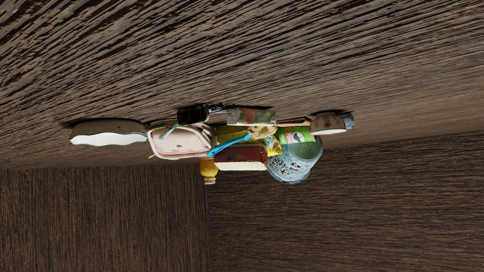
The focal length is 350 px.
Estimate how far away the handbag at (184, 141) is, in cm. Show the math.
Edges: (147, 138), (213, 138)
Actual size ≈ 20.2 cm
Apparent size = 213 - 147 = 66 px
Distance = focal length * actual size / apparent size = 350 * 20.2 / 66 = 107.1 cm
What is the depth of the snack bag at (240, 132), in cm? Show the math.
Edges: (215, 132), (281, 147)
Actual size ≈ 23.1 cm
Apparent size = sqrt((281 - 215)^2 + (147 - 132)^2) = 68 px
Distance = focal length * actual size / apparent size = 350 * 23.1 / 68 = 118.9 cm
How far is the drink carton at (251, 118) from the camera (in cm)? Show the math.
Edges: (227, 116), (276, 118)
Actual size ≈ 12.7 cm
Apparent size = sqrt((276 - 227)^2 + (118 - 116)^2) = 49 px
Distance = focal length * actual size / apparent size = 350 * 12.7 / 49 = 90.7 cm
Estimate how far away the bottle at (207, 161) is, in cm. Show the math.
Edges: (212, 139), (215, 182)
Actual size ≈ 14.7 cm
Apparent size = sqrt((215 - 212)^2 + (182 - 139)^2) = 43 px
Distance = focal length * actual size / apparent size = 350 * 14.7 / 43 = 119.7 cm
